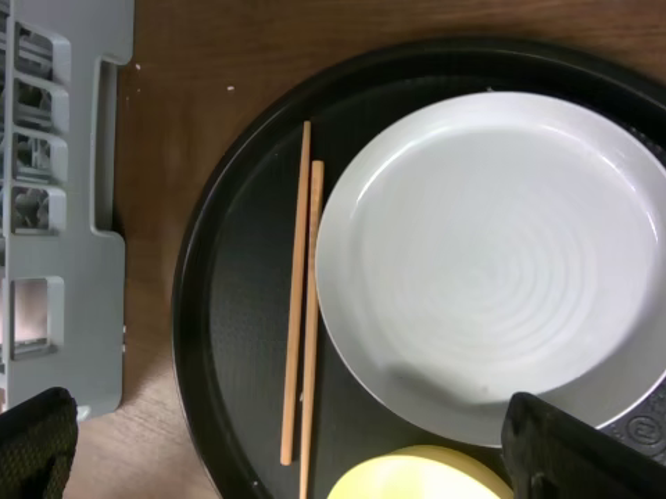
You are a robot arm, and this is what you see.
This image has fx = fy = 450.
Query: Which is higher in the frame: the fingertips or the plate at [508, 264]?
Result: The plate at [508, 264].
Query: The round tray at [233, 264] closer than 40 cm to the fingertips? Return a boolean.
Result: True
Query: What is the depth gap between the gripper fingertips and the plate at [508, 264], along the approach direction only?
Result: 15.1 cm.
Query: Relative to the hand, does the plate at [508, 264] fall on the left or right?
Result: Right.
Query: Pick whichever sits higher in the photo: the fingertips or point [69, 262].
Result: Point [69, 262].
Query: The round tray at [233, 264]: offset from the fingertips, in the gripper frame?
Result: Left by 4.3 cm, down by 8.4 cm, forward by 23.9 cm.
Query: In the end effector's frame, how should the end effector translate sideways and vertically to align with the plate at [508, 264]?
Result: Right by 12.1 cm, down by 4.0 cm.
